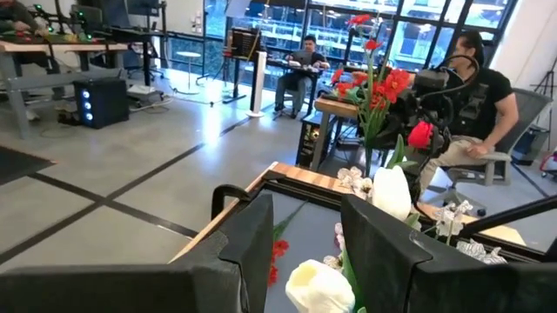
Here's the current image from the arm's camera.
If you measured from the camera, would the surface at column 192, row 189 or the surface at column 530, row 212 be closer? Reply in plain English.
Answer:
Looks like the surface at column 530, row 212.
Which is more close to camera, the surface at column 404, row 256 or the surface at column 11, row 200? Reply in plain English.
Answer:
The surface at column 404, row 256 is in front.
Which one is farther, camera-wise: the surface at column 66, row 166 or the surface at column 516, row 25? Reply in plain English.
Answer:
That would be the surface at column 516, row 25.
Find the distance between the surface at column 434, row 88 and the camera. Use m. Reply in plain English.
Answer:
About 0.56 meters from the camera.
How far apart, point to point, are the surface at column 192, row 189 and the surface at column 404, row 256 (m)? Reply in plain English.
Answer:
Approximately 2.38 meters.
